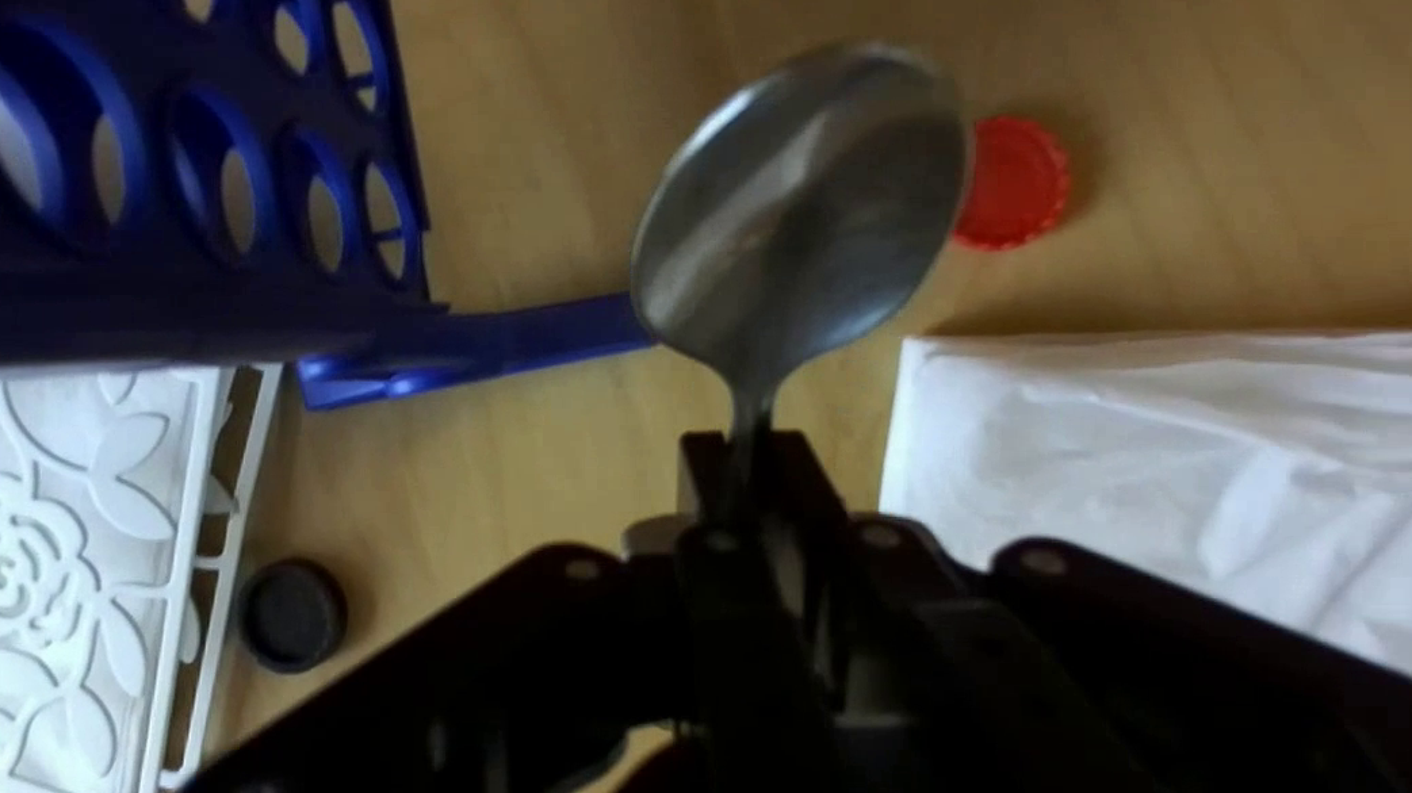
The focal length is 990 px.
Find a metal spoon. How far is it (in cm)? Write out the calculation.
Position in the image: (808, 209)
Opposite edges: (685, 352), (927, 65)
Apparent size = √((927 - 685)² + (352 - 65)²) = 375 px
Actual size ≈ 5.1 cm
Distance = focal length × actual size / apparent size = 990 × 5.1 / 375 = 13.5 cm
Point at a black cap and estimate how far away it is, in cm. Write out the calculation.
Position in the image: (291, 616)
Opposite edges: (293, 556), (293, 674)
Apparent size = 674 - 556 = 118 px
Actual size ≈ 3.3 cm
Distance = focal length × actual size / apparent size = 990 × 3.3 / 118 = 27.7 cm
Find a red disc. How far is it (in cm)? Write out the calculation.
Position in the image: (1013, 182)
Opposite edges: (1005, 250), (1032, 119)
Apparent size = √((1032 - 1005)² + (250 - 119)²) = 134 px
Actual size ≈ 3.2 cm
Distance = focal length × actual size / apparent size = 990 × 3.2 / 134 = 23.6 cm
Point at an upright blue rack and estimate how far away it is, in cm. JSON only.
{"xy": [145, 276], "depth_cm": 12.0}
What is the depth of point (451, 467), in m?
0.279
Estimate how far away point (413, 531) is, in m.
0.282
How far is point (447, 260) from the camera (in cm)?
27.7
